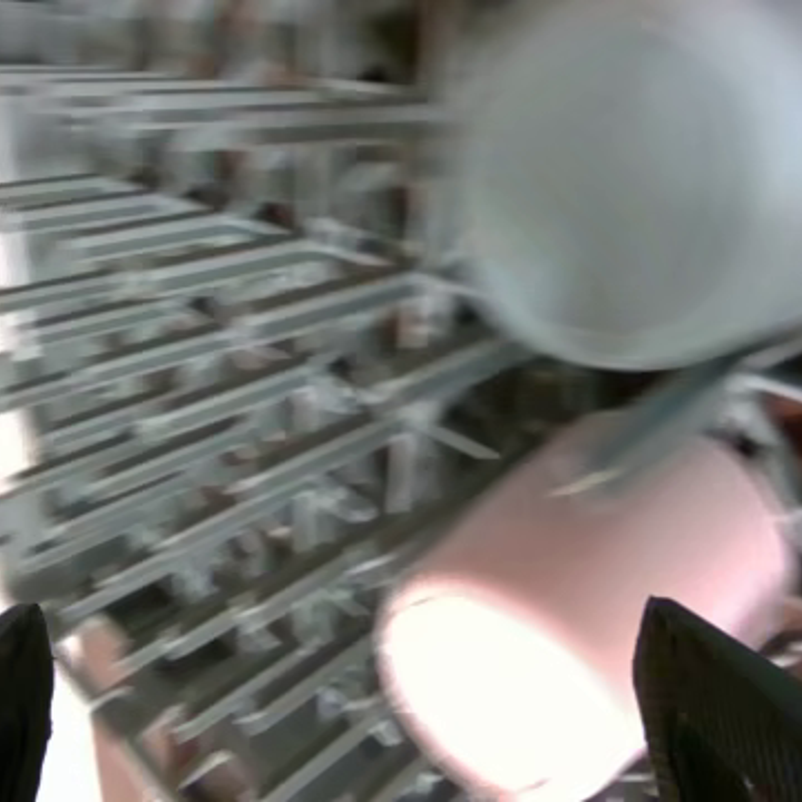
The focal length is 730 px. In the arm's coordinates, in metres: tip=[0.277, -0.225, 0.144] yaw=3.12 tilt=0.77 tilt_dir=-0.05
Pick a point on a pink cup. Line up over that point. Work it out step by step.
Pink cup: pixel (506, 627)
Spot straight below the gripper: (714, 390)
Gap right in the picture ≈ -0.005 m
Gap up in the picture ≈ -0.028 m
Picture right, in the arm's axes = (cos(yaw), sin(yaw)) = (cos(3.12), sin(3.12)) = (-1.000, 0.022)
Picture up, in the arm's axes = (-sin(yaw), cos(yaw)) = (-0.022, -1.000)
Move = gap right * picture right + gap up * picture up = -0.005 * (-1.000, 0.022) + (-0.028) * (-0.022, -1.000) = (0.006, 0.028) m
New position = tip + move = (0.277, -0.225) + (0.006, 0.028) = (0.283, -0.197) m
Distance to move = sqrt(0.006^2 + 0.028^2) = 0.029 m
Lined up before the move (within 0.02 m)? 0.029 >= 0.02, so no
